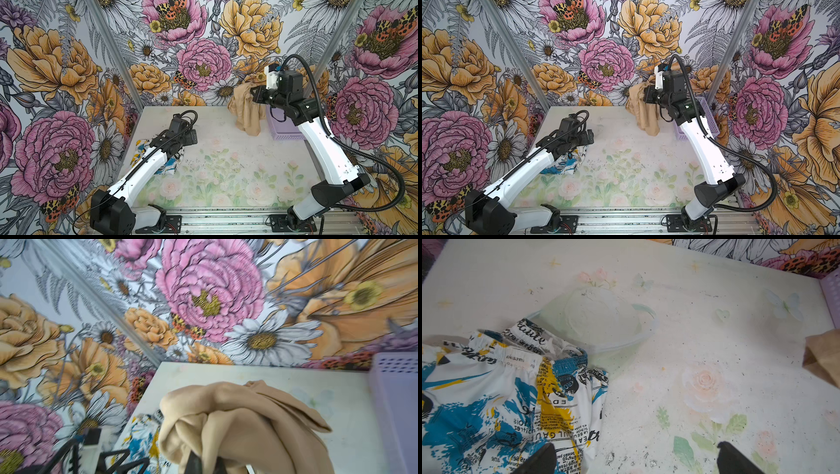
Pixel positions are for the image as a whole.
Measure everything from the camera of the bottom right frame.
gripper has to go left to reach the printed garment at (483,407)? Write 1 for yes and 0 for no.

1

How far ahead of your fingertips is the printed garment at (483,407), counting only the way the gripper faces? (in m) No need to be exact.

0.12

